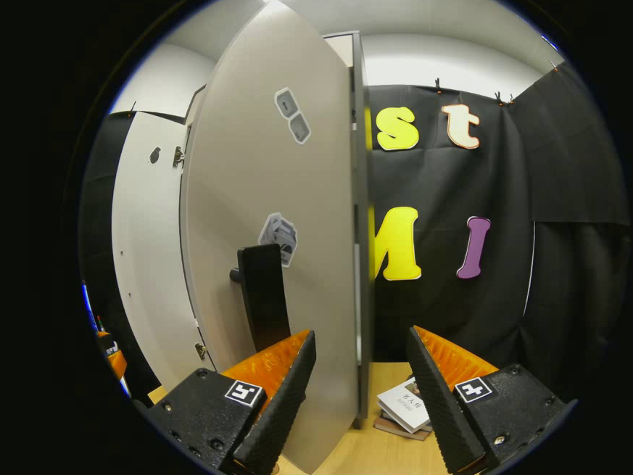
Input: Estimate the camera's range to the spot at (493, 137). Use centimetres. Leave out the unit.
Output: 68.8
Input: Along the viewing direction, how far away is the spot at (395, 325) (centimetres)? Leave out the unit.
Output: 84.2
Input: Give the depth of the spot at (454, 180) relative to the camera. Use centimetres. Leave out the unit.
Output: 76.4
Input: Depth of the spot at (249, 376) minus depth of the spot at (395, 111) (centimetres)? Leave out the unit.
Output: -74.2
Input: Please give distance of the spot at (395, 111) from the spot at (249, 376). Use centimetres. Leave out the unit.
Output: 114.3
